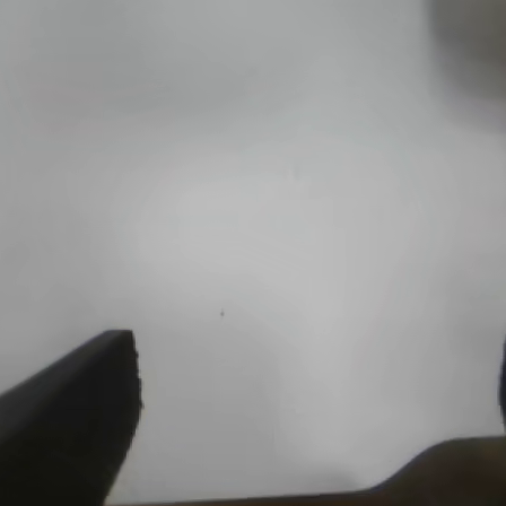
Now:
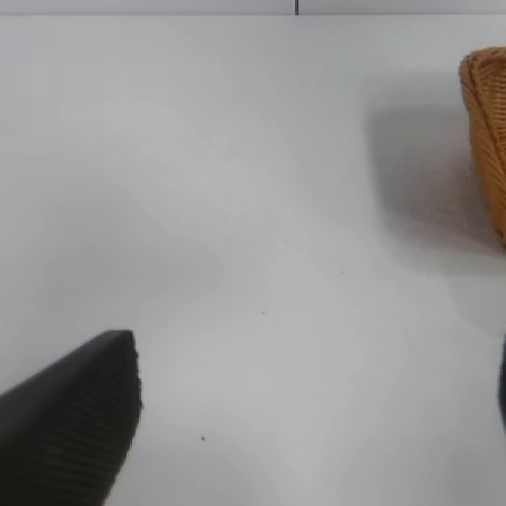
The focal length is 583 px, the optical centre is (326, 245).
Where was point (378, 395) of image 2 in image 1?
[414, 272]
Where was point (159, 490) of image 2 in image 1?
[177, 364]
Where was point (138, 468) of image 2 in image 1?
[153, 339]
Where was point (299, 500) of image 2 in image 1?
[323, 381]
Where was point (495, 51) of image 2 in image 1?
out of view
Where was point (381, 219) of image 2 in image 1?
[431, 52]
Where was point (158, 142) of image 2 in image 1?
out of view
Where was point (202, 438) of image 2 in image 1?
[221, 314]
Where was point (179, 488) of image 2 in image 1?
[197, 362]
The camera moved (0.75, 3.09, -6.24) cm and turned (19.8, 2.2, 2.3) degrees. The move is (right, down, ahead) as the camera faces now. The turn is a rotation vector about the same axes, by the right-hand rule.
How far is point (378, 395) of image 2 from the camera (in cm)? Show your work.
Same point in image 1: (414, 272)
Lens distortion: small
Without the rotation = (414, 272) rotated by (-19.8, -2.2, -2.3) degrees = (402, 482)
Disparity in y = 482 - 395 = 87 px
Pixels from centre = 482 - 245 = 237 px
Depth = (focal length * move down - pixels from centre * move ahead) / disparity = (583 * 3.09 - 237 * (-6.24)) / 87 = (1801.47 - (-1478.88)) / 87 = 3280.35 / 87 = 37.7 cm
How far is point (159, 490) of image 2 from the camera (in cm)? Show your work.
Same point in image 1: (177, 364)
Lens distortion: small
Without the rotation = (177, 364) rotated by (-19.8, -2.2, -2.3) degrees = (138, 611)
Disparity in y = 611 - 490 = 121 px
Pixels from centre = 611 - 245 = 366 px
Depth = (focal length * move down - pixels from centre * move ahead) / disparity = (583 * 3.09 - 366 * (-6.24)) / 121 = (1801.47 - (-2283.84)) / 121 = 4085.31 / 121 = 33.8 cm
